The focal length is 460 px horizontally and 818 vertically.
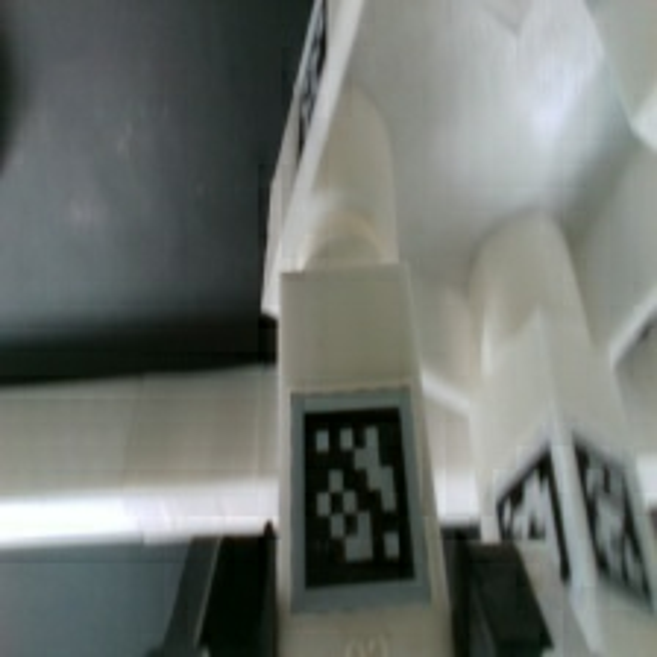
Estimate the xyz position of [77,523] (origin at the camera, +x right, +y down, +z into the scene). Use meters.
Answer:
(-0.103, 0.045, 0.187)

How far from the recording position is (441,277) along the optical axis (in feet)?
0.541

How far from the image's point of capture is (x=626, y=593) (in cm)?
11.0

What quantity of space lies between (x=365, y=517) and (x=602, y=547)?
7.4 centimetres

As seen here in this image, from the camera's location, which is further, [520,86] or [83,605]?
[83,605]

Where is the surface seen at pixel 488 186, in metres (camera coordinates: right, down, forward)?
(0.049, -0.024, 0.147)

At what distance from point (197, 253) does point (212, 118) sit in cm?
3.4

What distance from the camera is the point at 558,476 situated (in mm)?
119

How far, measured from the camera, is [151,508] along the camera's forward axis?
0.182 metres

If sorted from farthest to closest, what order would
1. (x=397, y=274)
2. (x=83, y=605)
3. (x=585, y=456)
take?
1. (x=83, y=605)
2. (x=585, y=456)
3. (x=397, y=274)

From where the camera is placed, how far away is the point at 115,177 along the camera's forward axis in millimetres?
151

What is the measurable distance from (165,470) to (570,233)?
15.3 centimetres

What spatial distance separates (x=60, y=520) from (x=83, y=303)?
0.051 meters

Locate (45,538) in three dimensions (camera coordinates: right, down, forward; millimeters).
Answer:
(-119, 50, 192)

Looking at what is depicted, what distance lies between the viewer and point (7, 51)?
132 millimetres

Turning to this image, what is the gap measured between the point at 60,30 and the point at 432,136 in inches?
4.22

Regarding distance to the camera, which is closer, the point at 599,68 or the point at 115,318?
the point at 599,68

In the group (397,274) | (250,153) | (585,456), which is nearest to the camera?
(397,274)

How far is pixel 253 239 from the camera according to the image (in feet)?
0.532

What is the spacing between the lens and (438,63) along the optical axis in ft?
0.423

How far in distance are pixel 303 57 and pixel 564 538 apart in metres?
0.099

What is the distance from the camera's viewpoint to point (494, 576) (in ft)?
0.235
